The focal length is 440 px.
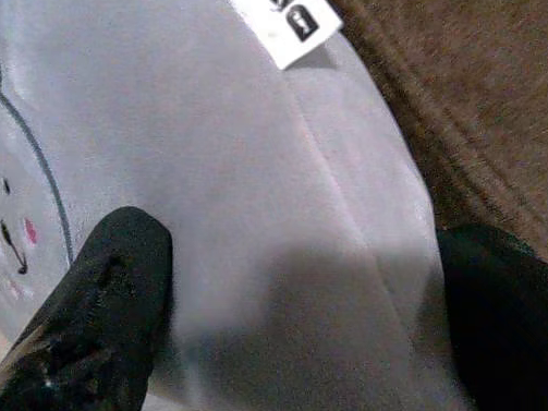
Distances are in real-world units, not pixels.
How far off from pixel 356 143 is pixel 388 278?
25 millimetres

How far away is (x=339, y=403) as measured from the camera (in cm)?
7.9

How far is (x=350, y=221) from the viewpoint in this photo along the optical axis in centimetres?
7.8

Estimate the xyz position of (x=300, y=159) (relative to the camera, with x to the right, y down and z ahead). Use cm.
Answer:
(0.5, -0.8, 8.0)

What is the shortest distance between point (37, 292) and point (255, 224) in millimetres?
94

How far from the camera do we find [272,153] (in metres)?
0.082

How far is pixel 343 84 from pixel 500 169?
5.0cm

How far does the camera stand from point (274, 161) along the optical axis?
0.268 ft

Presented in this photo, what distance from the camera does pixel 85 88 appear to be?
0.353ft

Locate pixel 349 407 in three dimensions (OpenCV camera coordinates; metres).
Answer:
(0.013, 0.035, 0.078)

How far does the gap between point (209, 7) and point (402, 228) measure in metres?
0.056

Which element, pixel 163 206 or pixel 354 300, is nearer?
pixel 354 300

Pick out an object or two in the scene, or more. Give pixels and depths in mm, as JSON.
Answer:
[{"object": "pillow", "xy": [203, 160], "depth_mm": 90}, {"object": "white tag", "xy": [282, 7], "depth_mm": 82}]

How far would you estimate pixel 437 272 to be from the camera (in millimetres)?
83

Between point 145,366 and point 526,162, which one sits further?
point 526,162

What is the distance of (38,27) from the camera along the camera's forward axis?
11.6 cm

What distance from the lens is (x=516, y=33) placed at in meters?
0.107
